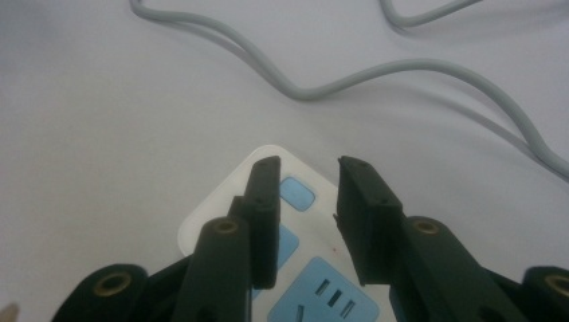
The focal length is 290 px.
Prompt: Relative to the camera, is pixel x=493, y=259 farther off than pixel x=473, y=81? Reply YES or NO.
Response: NO

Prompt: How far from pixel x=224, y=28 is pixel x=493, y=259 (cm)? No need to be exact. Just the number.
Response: 24

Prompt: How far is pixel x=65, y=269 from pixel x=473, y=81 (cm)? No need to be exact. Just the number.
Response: 28

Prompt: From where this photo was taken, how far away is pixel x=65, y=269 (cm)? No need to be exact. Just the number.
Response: 16

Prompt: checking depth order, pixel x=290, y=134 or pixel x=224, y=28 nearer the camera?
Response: pixel x=290, y=134

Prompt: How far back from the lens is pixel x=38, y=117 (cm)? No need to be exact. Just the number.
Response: 20

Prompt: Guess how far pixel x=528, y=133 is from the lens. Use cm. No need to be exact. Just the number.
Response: 18

